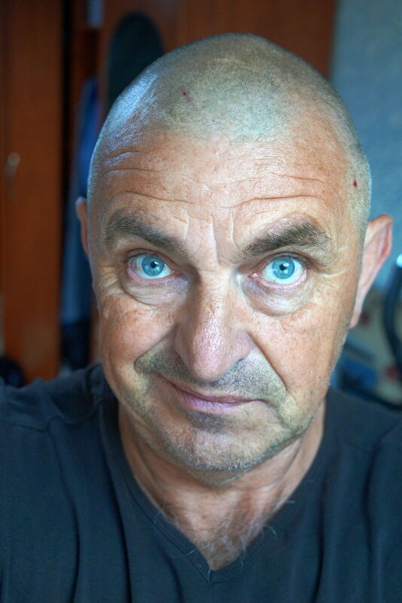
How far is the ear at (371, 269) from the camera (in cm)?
46.9
